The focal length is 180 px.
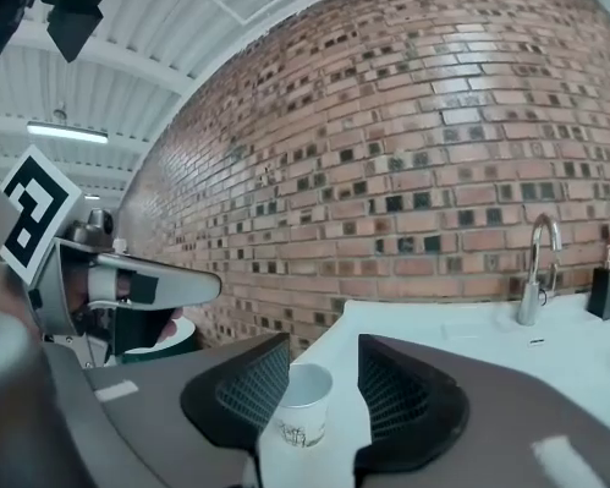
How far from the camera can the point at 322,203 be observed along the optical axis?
0.61 m

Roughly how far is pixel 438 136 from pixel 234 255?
36.45 inches

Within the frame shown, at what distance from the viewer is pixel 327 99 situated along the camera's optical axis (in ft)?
1.94

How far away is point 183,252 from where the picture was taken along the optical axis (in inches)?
46.71

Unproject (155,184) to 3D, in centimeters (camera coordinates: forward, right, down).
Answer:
(166.5, -161.3, -63.7)

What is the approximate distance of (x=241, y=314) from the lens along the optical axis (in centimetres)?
85.0

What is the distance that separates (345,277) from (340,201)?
0.24 meters

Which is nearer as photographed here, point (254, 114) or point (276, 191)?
point (276, 191)

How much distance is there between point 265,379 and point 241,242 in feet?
2.63

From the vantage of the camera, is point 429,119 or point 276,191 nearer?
point 429,119

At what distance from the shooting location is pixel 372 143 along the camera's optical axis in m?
0.51

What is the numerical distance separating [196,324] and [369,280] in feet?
3.98

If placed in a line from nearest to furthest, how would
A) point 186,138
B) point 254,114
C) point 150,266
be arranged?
1. point 150,266
2. point 254,114
3. point 186,138

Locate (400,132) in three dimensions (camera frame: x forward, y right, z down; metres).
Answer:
(0.460, 0.280, -0.338)

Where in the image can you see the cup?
(302, 402)

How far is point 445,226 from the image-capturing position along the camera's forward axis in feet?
1.34

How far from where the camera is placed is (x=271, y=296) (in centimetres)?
73.8

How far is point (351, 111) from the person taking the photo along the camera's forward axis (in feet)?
1.77
